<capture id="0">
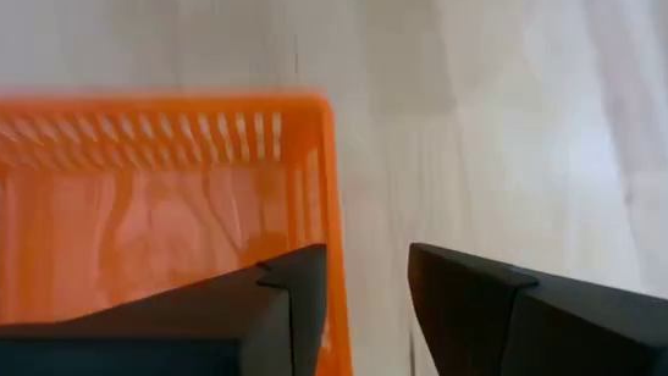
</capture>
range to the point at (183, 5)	0.20 meters.
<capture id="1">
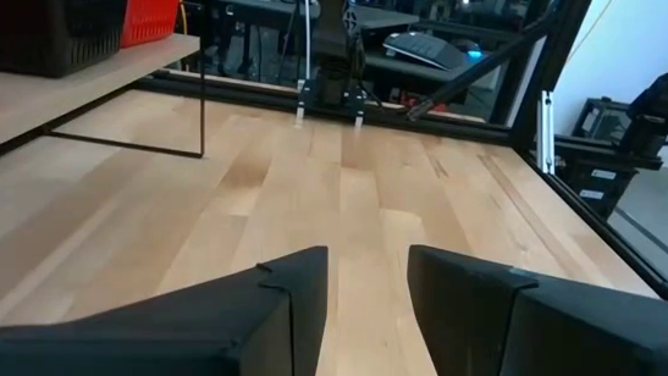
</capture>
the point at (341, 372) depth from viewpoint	0.25 meters.
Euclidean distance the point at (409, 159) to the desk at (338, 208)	0.21 meters.
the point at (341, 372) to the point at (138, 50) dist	0.32 meters.
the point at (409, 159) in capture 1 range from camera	0.62 meters.
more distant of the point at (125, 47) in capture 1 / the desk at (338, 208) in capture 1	The desk at (338, 208) in capture 1.
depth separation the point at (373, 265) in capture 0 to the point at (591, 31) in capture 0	0.06 meters.
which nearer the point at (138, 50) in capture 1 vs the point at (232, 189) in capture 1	The point at (138, 50) in capture 1.
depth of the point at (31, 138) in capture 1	0.47 meters.
